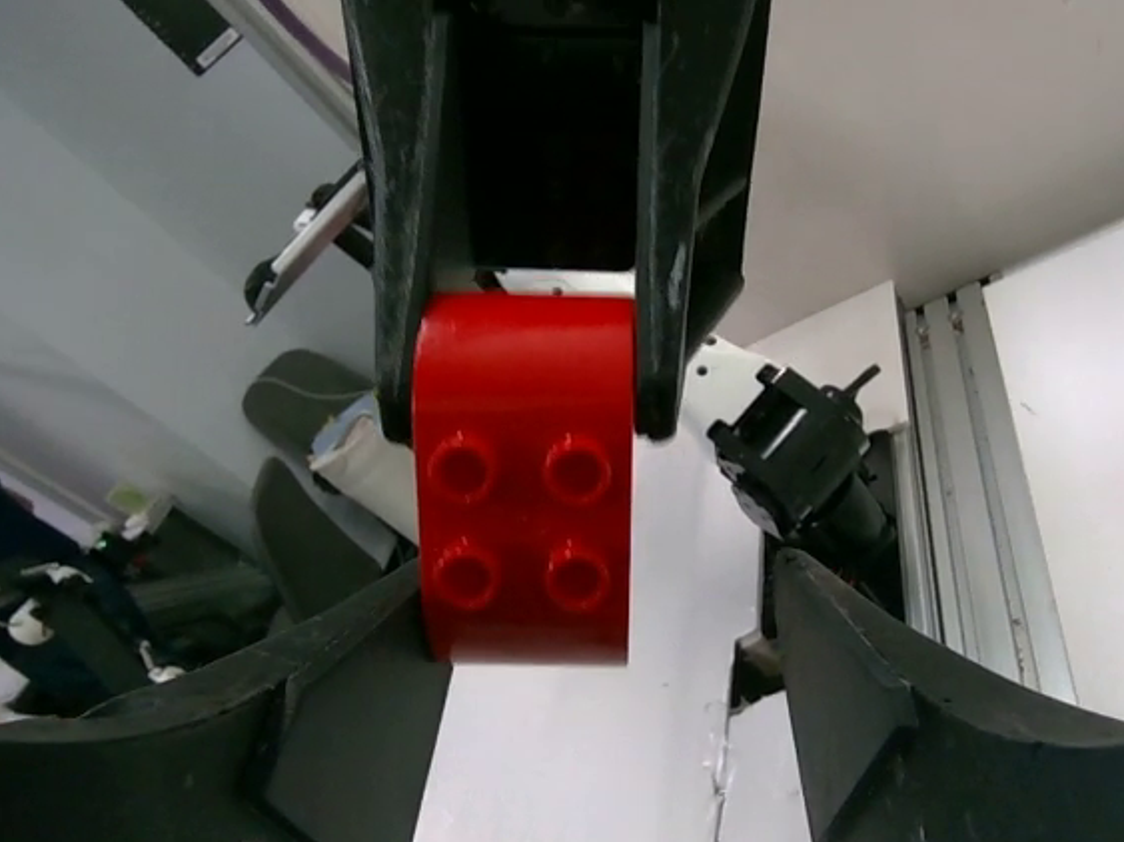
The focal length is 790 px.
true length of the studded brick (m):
0.055
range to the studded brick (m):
0.111
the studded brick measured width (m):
0.030
